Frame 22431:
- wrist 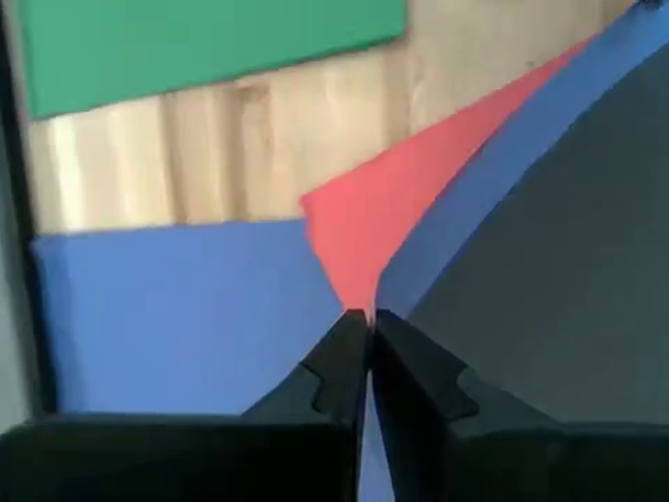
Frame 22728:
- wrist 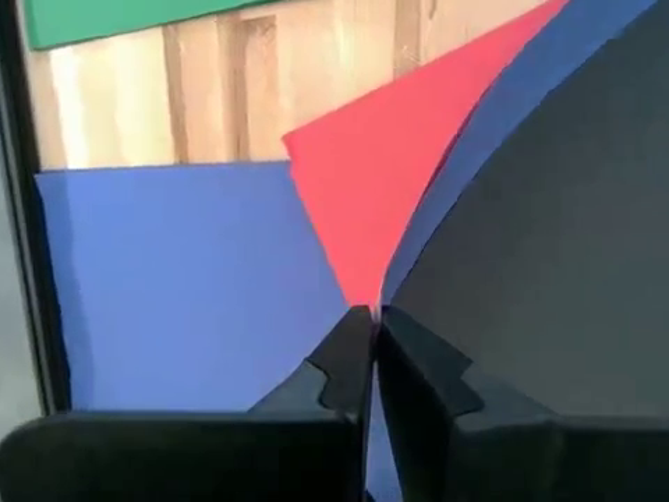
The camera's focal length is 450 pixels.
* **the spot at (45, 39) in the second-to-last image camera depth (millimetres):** 336
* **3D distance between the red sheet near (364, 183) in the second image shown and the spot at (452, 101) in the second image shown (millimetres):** 65
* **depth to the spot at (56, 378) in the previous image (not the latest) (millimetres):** 380
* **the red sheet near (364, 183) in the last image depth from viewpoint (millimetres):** 267
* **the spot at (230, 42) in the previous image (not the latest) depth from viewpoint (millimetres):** 284
